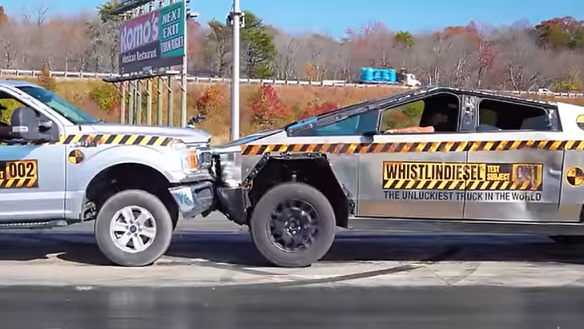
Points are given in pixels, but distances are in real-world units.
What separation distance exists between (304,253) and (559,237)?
3.94 m

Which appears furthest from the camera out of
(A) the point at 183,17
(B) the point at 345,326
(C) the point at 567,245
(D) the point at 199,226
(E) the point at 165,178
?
(A) the point at 183,17

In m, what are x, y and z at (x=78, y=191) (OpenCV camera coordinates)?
(-2.30, 0.29, 9.75)

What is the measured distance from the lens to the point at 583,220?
10095 millimetres

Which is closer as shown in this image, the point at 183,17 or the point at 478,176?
the point at 478,176

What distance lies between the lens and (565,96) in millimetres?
66650

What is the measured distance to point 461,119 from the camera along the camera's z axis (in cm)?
1006

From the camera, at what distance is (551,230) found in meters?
10.1

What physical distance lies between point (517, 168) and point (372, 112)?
1.62 meters

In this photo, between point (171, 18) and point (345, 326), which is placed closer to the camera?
point (345, 326)

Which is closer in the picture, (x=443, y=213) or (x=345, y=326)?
(x=345, y=326)

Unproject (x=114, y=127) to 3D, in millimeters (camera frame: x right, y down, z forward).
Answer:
(-1955, -401, 9959)

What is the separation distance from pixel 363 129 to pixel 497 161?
143cm

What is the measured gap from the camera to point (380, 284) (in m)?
9.19

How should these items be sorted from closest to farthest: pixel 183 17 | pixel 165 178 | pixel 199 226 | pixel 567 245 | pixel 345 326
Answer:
pixel 345 326
pixel 165 178
pixel 567 245
pixel 199 226
pixel 183 17

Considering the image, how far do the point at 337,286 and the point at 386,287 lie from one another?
0.47 m

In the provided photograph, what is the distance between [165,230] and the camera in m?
9.81

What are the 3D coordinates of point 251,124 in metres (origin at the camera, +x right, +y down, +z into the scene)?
(-2.77, -2.67, 61.35)

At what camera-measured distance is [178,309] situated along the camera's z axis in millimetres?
7868

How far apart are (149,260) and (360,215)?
232 centimetres

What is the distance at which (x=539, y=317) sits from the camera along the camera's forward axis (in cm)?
784

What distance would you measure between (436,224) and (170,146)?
2954 mm

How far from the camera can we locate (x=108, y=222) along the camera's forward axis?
31.9 feet
